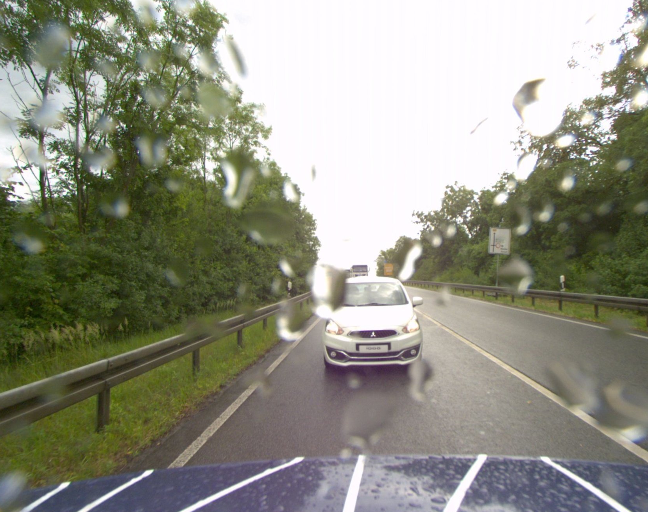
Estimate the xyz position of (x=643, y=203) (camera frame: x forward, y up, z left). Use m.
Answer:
(12.13, 1.99, -11.94)

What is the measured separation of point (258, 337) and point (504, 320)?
784 cm

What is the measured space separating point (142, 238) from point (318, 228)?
41083mm

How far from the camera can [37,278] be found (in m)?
7.87

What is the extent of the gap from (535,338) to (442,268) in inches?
1666

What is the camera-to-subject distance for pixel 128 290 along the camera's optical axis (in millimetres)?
9038

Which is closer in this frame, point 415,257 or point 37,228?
point 37,228

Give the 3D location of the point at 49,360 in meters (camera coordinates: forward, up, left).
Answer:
(6.98, -1.92, 4.91)

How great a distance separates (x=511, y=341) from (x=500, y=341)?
0.79 ft

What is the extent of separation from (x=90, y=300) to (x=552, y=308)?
635 inches

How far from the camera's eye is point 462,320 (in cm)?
1154

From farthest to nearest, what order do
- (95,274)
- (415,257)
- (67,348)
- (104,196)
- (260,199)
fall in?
(415,257) → (260,199) → (104,196) → (95,274) → (67,348)

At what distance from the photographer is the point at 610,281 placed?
1238cm

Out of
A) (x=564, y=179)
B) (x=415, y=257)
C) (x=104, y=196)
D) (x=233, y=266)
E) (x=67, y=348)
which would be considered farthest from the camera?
(x=415, y=257)

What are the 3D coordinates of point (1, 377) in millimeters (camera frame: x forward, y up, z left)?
(6109, -1937, 5007)

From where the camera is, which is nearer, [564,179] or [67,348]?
[67,348]

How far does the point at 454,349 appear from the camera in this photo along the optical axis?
7290 millimetres

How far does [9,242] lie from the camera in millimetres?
8123

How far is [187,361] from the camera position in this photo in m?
5.19

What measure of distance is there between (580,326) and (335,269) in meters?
63.2

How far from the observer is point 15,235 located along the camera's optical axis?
848cm

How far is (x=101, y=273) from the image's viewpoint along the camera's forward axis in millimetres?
8956

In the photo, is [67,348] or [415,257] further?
[415,257]
